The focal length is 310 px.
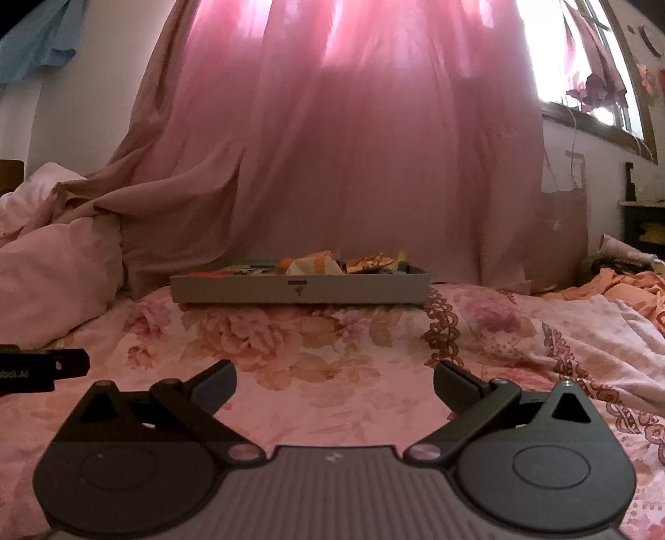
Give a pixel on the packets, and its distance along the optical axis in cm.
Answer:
(315, 263), 39.9 cm

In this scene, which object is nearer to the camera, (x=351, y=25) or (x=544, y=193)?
(x=351, y=25)

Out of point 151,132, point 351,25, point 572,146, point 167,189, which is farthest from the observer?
point 572,146

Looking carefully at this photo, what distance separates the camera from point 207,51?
0.530 metres

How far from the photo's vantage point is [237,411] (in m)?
0.277

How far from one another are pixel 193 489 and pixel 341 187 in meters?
0.654

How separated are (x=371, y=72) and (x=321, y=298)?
546mm

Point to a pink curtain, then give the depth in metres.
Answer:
(353,145), 0.621 metres

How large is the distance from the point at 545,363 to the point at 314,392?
285 mm

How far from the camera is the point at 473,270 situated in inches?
27.53

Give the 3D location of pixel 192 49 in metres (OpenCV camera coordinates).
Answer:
(-0.340, -0.572, 0.507)

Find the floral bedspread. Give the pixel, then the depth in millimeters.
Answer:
[332, 344], 378 millimeters

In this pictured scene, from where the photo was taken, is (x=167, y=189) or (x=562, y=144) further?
(x=562, y=144)

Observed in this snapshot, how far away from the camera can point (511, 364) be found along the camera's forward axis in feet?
1.082

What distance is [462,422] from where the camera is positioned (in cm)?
6.6

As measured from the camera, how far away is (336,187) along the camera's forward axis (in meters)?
0.645

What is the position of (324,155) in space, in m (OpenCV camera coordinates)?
(-0.022, -0.300, 0.645)

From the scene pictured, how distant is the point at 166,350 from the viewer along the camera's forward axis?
373 millimetres

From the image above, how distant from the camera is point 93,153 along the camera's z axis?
0.715 m

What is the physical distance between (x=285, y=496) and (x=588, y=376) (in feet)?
1.314
